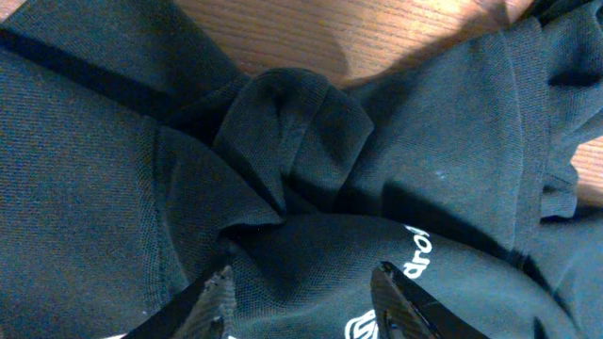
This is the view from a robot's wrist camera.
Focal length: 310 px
3D dist the surface at (300, 184) to the surface at (183, 234):
52 mm.
3D dist the surface at (24, 214) to the surface at (159, 44):
74 mm.
3D dist the surface at (491, 324) to the surface at (203, 36):
215 mm.
the surface at (183, 234) or the surface at (300, 184) nearer camera:
The surface at (183, 234).
deeper object, the surface at (571, 100) vs the surface at (203, 36):
The surface at (571, 100).
viewer distance to the surface at (491, 324):
177 mm.
